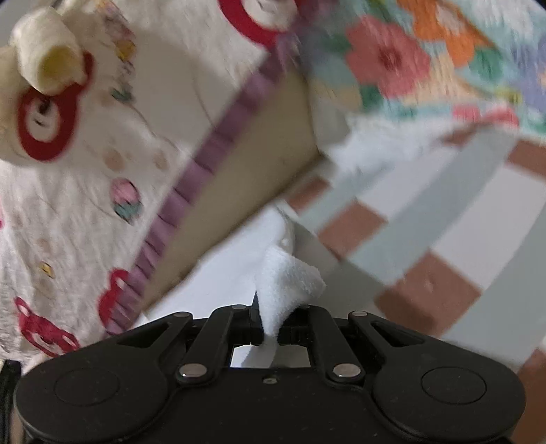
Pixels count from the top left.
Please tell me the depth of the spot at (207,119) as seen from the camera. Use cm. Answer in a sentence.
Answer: The spot at (207,119) has a depth from the camera of 38.8 cm.
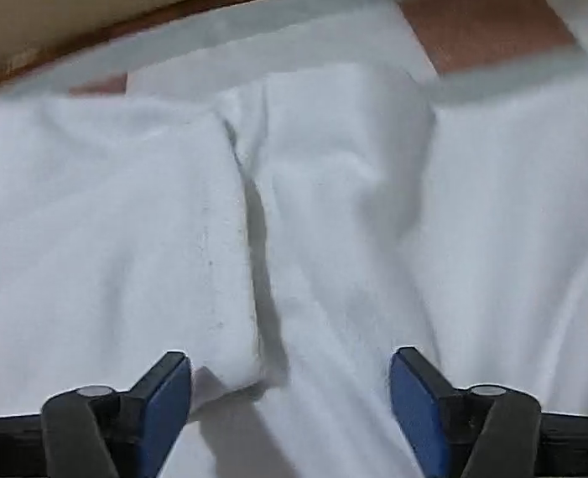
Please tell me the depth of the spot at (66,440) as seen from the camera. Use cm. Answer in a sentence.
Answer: The spot at (66,440) has a depth from the camera of 8.0 cm.
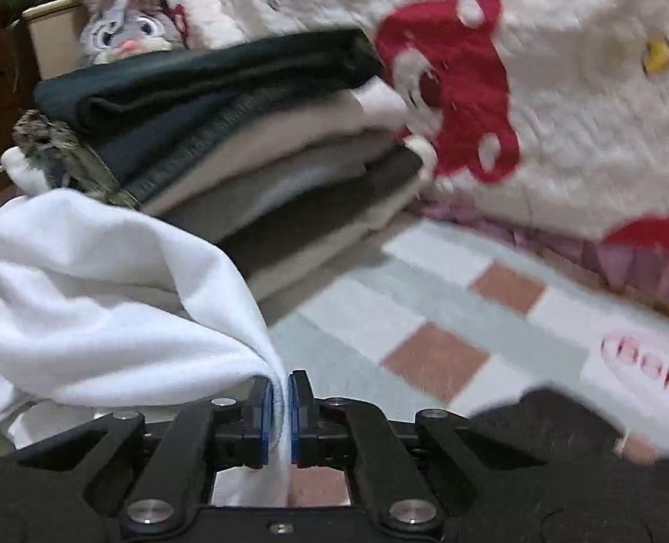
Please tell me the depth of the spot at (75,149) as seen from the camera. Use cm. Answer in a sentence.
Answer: The spot at (75,149) has a depth from the camera of 24.5 cm.
